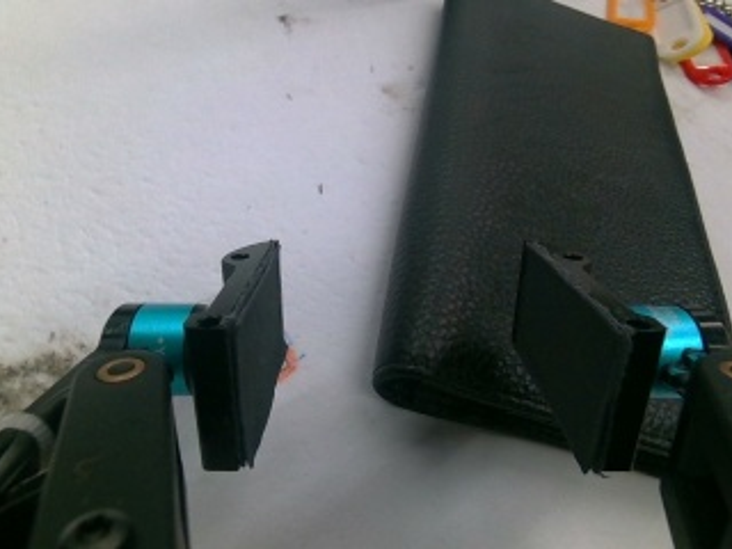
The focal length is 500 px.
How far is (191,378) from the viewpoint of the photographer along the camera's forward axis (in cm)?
7.2

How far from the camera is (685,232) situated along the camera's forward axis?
14.9 cm

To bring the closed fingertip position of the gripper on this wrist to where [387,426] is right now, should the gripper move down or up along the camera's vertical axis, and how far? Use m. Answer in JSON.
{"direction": "down", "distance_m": 0.029}

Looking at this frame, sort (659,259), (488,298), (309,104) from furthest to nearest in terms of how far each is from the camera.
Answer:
(309,104), (659,259), (488,298)

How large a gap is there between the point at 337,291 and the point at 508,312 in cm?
4.6

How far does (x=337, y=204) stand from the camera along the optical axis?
5.92 inches

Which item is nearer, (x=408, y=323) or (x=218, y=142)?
(x=408, y=323)

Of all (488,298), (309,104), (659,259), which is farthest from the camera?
(309,104)

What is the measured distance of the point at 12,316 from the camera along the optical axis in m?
0.110

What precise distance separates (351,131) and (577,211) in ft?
0.252

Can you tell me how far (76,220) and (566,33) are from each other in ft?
0.635

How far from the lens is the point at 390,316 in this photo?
0.123 metres

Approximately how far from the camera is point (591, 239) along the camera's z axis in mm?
135

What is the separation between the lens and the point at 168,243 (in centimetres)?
12.9

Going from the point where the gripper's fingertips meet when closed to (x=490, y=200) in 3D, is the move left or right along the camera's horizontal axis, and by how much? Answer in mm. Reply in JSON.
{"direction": "right", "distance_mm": 27}

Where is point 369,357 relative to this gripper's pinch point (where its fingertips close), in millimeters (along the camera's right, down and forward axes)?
(-7, 14, 13)

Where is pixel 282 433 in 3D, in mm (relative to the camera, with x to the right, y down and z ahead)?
(-19, 36, 112)

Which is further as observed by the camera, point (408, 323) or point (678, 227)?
point (678, 227)

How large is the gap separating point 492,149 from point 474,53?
0.050 m

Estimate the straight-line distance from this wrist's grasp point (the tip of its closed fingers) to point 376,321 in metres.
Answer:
0.020

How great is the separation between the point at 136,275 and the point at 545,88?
0.150 metres

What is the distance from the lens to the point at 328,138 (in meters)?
0.164

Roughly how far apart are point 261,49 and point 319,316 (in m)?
0.109

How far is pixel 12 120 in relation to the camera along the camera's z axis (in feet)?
0.448

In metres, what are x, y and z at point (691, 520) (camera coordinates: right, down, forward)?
(0.043, 0.032, 0.066)

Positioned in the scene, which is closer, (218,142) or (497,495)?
(497,495)

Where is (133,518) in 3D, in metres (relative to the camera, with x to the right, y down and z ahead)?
(-0.021, 0.022, 0.045)
